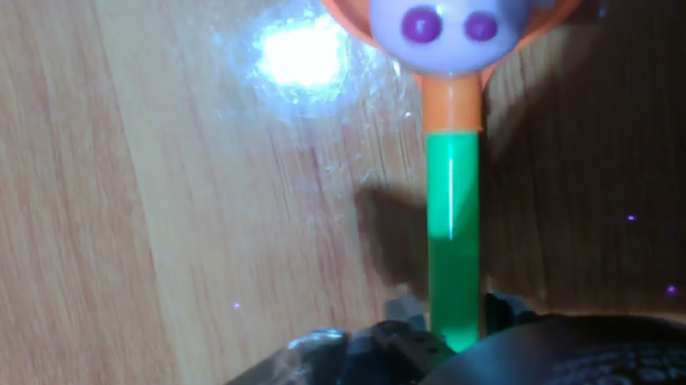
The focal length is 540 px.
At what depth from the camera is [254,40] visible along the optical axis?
0.753 ft

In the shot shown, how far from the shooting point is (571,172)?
0.230m

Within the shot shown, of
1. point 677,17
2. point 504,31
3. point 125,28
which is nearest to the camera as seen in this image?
point 504,31

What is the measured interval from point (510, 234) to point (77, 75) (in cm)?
20.4

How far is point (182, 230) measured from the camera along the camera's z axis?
257 mm

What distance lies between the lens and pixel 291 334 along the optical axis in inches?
10.50

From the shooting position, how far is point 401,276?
0.252 meters

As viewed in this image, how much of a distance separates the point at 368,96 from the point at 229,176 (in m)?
0.073

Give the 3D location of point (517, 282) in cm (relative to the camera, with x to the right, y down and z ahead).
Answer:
(8.0, 4.1, 24.6)

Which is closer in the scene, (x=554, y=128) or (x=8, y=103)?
(x=554, y=128)

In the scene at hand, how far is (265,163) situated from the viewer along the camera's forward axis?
0.801 feet

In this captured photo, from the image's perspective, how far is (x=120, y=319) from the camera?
0.274 metres

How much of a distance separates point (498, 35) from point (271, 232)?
141mm

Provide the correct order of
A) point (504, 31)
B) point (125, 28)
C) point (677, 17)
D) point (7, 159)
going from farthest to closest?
point (7, 159) → point (125, 28) → point (677, 17) → point (504, 31)

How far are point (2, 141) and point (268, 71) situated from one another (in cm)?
13.0

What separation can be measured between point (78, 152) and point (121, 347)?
0.101 metres

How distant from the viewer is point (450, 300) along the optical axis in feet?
0.557

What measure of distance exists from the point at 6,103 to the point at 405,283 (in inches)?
7.83

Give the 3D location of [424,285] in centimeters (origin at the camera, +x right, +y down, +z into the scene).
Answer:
(3.8, 4.3, 25.1)

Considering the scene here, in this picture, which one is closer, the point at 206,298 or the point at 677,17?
the point at 677,17

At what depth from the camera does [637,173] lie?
0.745ft

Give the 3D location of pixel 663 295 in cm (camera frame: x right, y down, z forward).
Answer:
(14.4, 4.6, 24.0)
